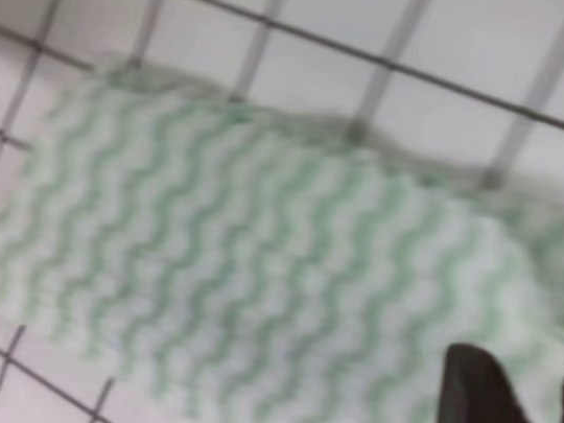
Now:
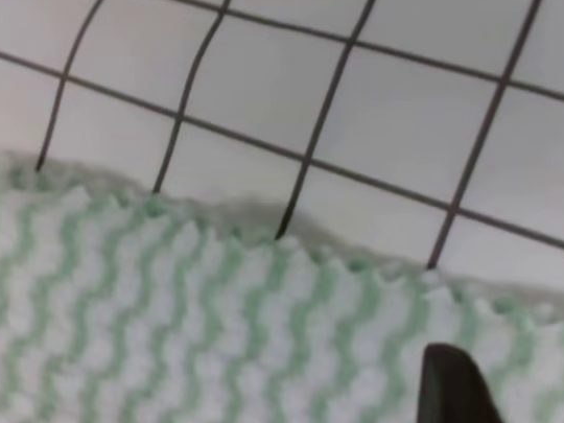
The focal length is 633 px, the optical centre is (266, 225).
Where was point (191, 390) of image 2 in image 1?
[257, 284]
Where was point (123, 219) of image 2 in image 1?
[211, 124]
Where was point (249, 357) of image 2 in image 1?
[312, 259]
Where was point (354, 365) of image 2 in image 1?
[412, 275]
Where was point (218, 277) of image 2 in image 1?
[292, 184]
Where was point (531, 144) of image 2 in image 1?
out of view
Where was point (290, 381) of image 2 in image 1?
[350, 285]
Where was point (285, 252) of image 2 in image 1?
[357, 165]
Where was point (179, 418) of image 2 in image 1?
[244, 308]
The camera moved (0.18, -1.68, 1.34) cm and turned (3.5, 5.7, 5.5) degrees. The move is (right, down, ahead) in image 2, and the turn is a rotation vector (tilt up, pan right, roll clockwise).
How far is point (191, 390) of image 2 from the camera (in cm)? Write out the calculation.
Match in image 1: (257, 284)
Lens distortion: small
Without the rotation = (257, 284) rotated by (-3.5, -5.7, -5.5) degrees = (201, 327)
Parallax in y = 327 - 390 = -63 px
Pixels from centre = 327 - 225 = 102 px
Depth = (focal length * move down - pixels from centre * move ahead) / parallax = (633 * (-1.68) - 102 * 1.34) / (-63) = (-1063.44 - 136.68) / (-63) = -1200.12 / (-63) = 19.0 cm
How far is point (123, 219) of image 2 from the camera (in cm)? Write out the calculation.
Match in image 1: (211, 124)
Lens distortion: small
Without the rotation = (211, 124) rotated by (-3.5, -5.7, -5.5) degrees = (140, 171)
Parallax in y = 171 - 219 = -48 px
Pixels from centre = 171 - 225 = -54 px
Depth = (focal length * move down - pixels from centre * move ahead) / parallax = (633 * (-1.68) - (-54) * 1.34) / (-48) = (-1063.44 - (-72.36)) / (-48) = -991.08 / (-48) = 20.6 cm
